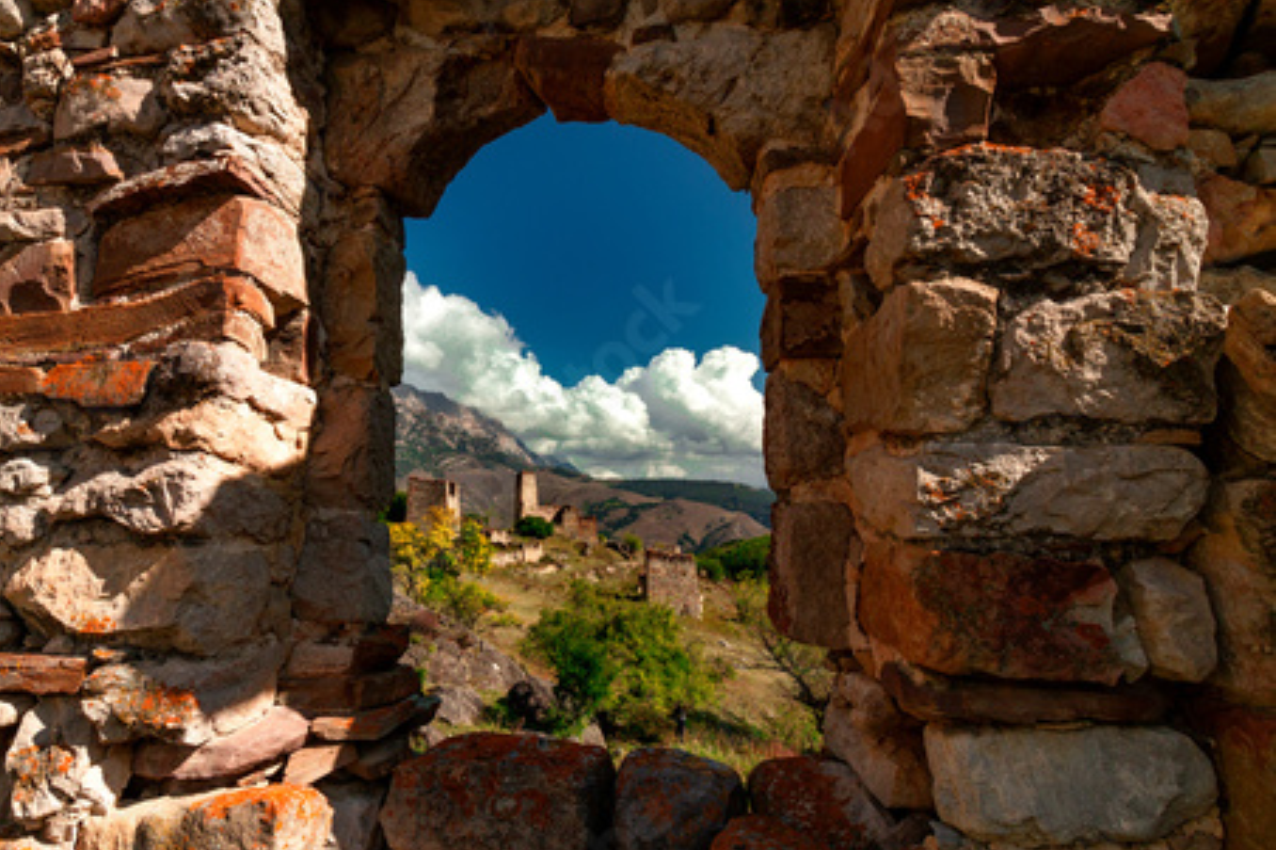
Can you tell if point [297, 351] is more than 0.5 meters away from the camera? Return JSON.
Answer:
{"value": true}
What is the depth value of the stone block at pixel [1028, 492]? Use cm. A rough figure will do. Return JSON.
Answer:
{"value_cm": 85}
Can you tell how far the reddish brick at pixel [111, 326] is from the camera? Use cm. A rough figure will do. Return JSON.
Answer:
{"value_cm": 101}
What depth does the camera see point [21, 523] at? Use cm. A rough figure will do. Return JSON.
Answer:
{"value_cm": 98}
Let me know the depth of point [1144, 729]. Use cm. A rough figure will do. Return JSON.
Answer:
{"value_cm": 84}
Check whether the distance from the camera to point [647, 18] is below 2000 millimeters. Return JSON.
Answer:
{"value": true}
